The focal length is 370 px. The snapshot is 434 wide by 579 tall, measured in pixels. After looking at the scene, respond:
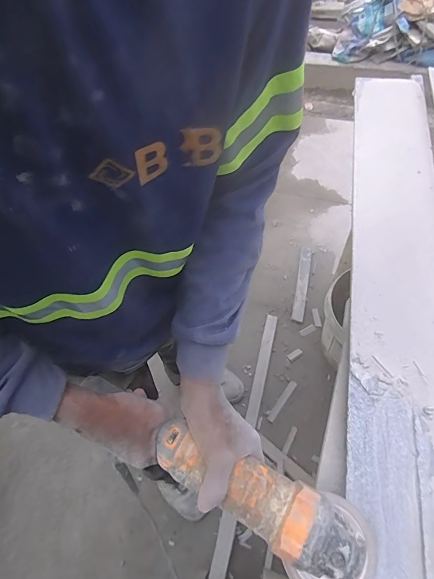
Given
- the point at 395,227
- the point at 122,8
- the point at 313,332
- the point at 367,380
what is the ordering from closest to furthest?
the point at 122,8
the point at 367,380
the point at 395,227
the point at 313,332

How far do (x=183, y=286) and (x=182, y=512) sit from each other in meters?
0.956

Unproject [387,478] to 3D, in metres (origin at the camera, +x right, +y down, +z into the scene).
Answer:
(0.213, 0.237, 0.475)

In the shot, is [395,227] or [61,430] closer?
[395,227]

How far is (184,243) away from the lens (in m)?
0.350

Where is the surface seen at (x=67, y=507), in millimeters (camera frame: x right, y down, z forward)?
(-455, 664, 1149)

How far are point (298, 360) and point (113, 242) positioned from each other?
1143mm

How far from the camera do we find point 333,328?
110.4 cm

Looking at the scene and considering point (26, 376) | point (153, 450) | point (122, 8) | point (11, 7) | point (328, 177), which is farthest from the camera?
point (328, 177)

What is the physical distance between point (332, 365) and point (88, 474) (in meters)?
0.866

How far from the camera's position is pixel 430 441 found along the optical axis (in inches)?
19.14

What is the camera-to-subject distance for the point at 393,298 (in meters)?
0.590

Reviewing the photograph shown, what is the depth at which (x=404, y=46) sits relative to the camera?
2092 millimetres

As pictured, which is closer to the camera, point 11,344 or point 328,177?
point 11,344

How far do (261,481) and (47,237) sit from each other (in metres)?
0.327

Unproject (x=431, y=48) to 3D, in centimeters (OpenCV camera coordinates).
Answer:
(120.1, -134.9, 204.9)

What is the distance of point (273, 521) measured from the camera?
385mm

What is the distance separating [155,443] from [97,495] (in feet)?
2.976

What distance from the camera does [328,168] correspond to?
1.791m

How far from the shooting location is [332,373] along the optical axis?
50.77 inches

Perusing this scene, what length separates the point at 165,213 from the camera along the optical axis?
0.978ft

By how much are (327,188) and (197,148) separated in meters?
1.617

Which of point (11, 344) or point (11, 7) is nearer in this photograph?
point (11, 7)
